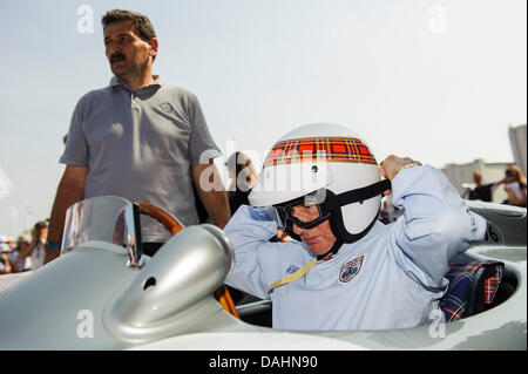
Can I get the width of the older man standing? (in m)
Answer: 0.48 m
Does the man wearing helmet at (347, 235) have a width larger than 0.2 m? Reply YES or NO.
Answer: YES
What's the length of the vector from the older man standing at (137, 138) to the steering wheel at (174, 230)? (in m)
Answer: 0.78 m
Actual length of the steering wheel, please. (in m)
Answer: 0.34 m
